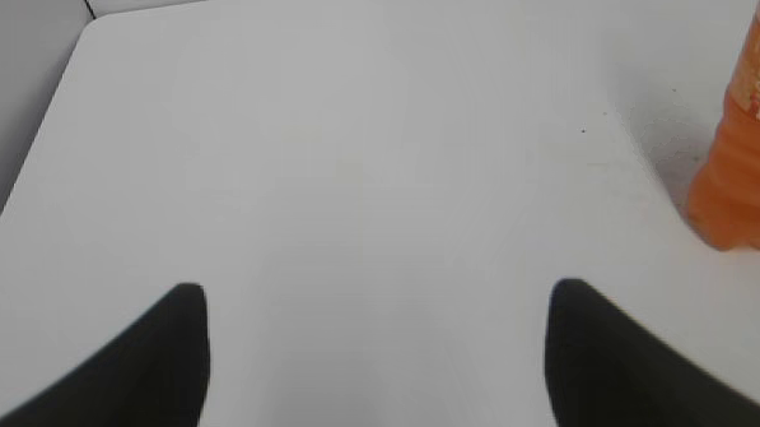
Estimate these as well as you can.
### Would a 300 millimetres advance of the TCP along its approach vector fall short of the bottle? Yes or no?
No.

